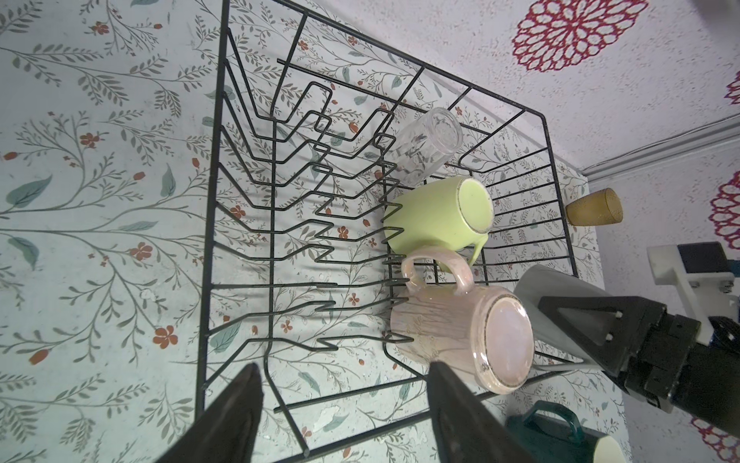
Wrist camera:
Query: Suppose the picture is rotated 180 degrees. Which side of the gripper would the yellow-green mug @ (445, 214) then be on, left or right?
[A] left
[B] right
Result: A
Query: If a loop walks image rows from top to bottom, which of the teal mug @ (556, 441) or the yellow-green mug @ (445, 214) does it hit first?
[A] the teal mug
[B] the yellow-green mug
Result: B
